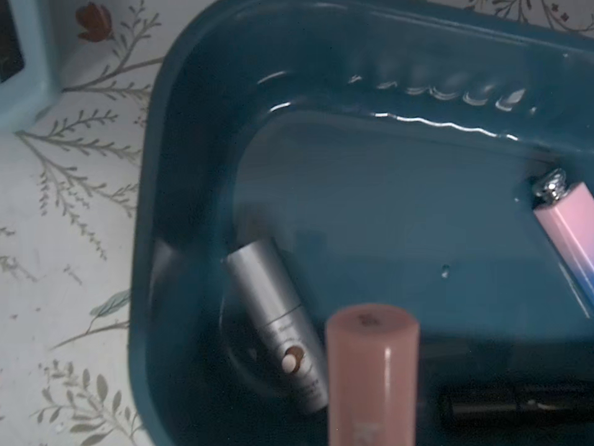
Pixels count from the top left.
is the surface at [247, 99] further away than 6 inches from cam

Yes.

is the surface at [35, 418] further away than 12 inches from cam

No.

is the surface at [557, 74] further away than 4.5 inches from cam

Yes.

